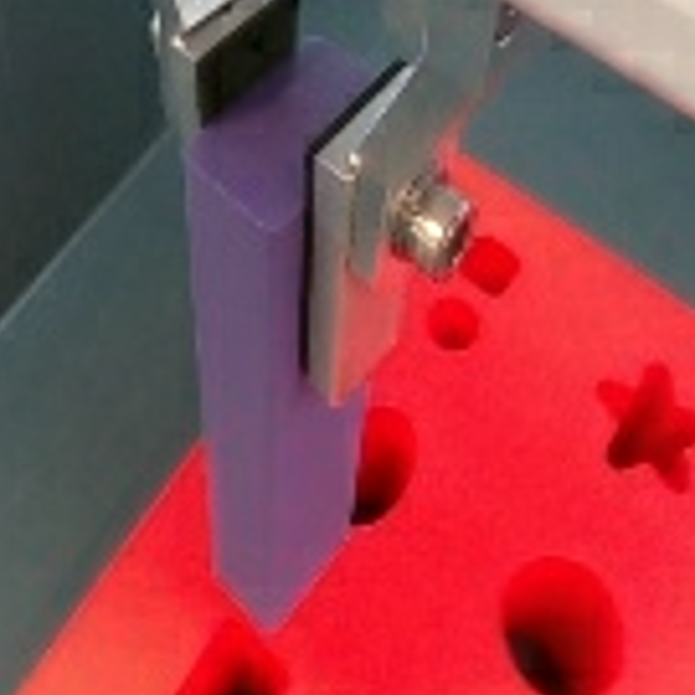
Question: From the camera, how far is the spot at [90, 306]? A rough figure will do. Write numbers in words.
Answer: thirty-four centimetres

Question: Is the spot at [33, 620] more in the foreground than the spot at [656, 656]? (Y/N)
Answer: N

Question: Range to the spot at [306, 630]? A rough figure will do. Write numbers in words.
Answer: twenty-three centimetres

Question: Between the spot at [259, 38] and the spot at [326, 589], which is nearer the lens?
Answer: the spot at [259, 38]

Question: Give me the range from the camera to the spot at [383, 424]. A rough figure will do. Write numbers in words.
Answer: twenty-seven centimetres

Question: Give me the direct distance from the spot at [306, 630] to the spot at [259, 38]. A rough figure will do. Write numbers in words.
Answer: fourteen centimetres

